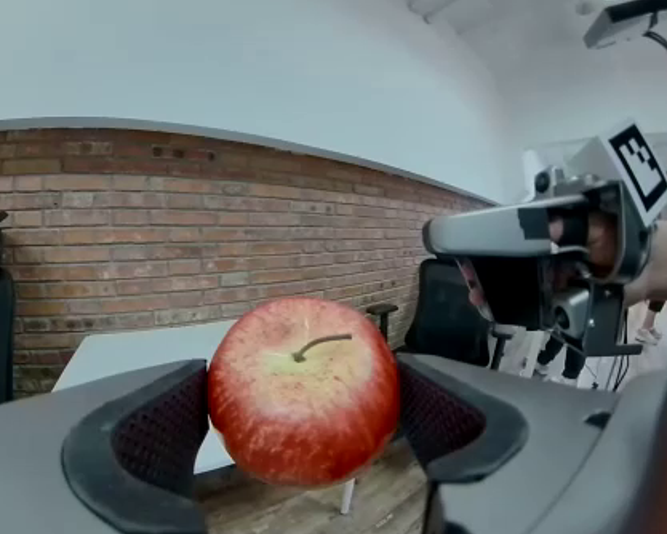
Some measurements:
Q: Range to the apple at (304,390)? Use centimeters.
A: Approx. 6.5 cm.
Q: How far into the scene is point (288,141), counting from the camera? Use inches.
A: Approx. 31.0 in.
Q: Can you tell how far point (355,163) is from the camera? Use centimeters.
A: Approx. 109.9 cm.
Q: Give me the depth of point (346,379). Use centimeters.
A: Approx. 6.9 cm.
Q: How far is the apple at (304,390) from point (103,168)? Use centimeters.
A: Approx. 91.2 cm.
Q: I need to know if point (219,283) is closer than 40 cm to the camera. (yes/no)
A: No.
